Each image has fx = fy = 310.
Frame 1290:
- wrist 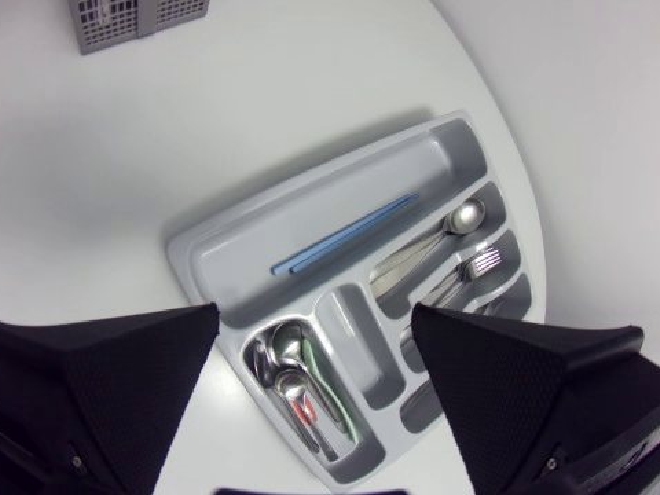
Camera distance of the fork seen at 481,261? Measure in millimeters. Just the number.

374

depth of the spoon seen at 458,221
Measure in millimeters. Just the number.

358

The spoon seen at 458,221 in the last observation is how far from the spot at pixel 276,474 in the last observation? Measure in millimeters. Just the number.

345

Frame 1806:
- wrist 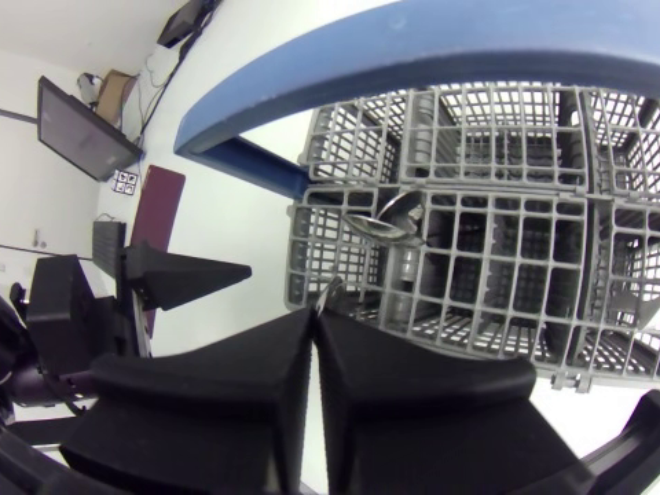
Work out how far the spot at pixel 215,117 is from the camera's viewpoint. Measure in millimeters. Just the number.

73

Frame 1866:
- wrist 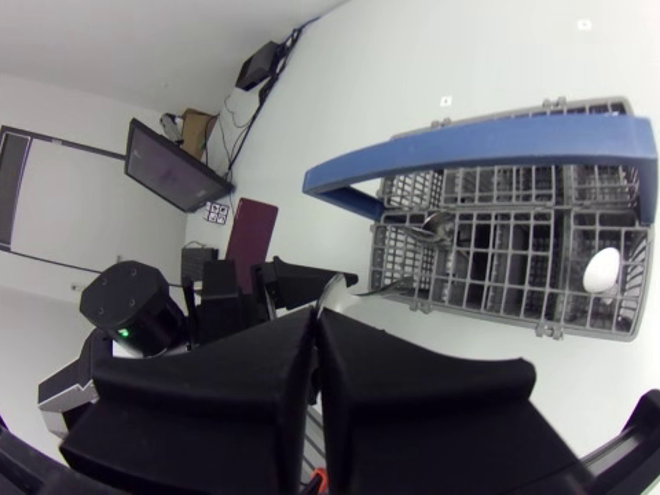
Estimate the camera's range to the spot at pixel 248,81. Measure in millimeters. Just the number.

967

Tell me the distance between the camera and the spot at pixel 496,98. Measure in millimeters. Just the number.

308

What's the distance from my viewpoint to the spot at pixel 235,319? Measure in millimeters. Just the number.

207

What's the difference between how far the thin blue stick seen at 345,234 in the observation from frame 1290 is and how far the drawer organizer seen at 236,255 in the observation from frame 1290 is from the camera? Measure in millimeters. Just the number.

44

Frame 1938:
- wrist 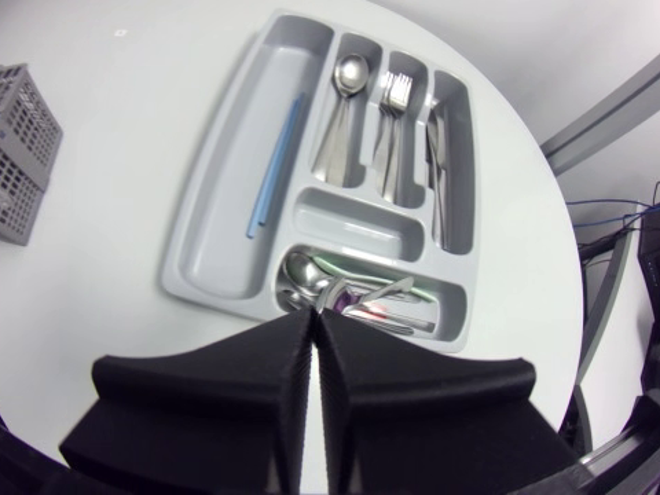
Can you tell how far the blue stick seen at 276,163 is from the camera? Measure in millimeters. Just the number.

307

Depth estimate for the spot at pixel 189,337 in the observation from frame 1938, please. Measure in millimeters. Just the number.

247

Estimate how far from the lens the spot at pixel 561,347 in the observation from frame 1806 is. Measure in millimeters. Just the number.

97

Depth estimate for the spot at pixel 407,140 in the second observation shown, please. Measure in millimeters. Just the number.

143

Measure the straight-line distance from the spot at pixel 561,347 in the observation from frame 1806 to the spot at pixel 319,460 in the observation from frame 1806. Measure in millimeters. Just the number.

293

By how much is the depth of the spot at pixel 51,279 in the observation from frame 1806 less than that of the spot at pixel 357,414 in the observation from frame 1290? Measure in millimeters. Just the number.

153

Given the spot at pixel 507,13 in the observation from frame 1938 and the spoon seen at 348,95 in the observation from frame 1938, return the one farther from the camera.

spot at pixel 507,13 in the observation from frame 1938

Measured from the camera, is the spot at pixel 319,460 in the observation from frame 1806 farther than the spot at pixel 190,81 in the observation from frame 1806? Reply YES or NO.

NO

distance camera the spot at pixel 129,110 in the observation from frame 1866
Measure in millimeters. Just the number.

1944

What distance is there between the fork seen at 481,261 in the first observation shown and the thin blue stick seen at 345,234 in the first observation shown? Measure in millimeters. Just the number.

202

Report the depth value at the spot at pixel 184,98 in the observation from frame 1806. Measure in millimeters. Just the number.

606

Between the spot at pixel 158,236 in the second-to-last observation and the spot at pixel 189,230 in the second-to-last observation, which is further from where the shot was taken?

spot at pixel 158,236 in the second-to-last observation

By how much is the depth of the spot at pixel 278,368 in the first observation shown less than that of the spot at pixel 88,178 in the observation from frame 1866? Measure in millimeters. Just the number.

1649

